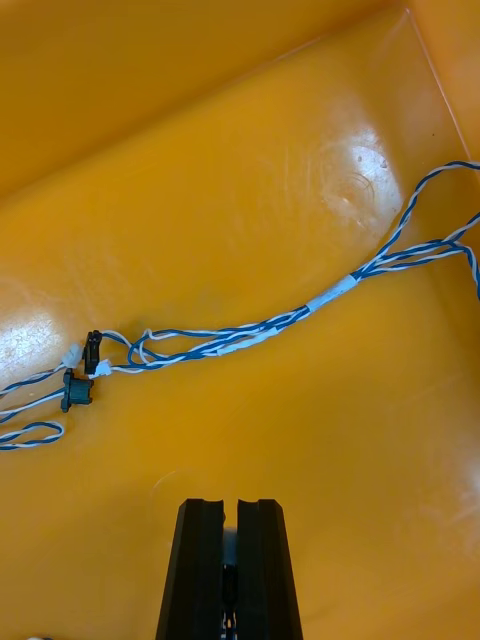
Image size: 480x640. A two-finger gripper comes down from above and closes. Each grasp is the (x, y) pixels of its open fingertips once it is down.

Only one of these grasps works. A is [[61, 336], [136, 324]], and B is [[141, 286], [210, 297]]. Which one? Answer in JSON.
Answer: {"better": "A", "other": "misses"}

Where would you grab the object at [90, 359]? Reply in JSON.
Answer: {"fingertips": [[60, 346], [140, 347]]}

